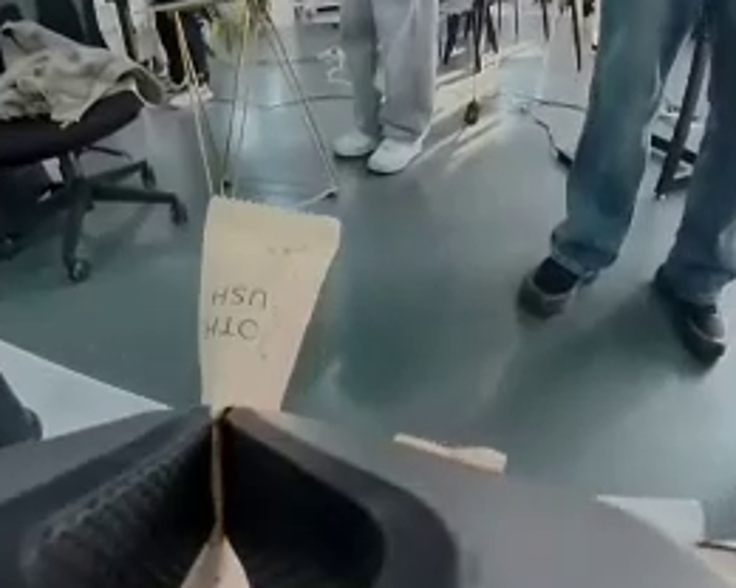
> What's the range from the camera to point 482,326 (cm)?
approx. 97.3 cm
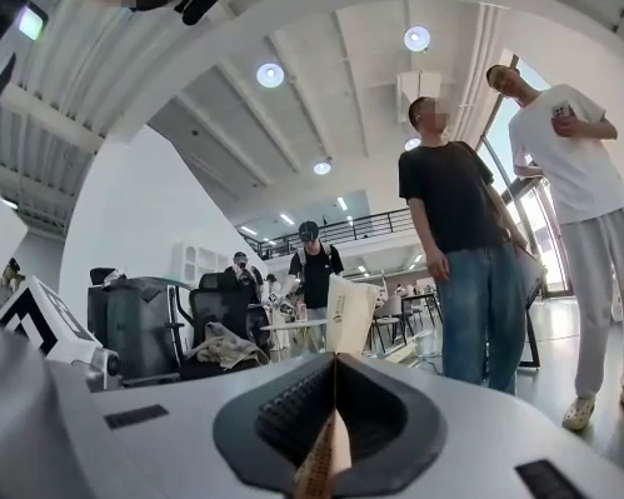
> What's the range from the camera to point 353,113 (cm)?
approx. 468.2 cm
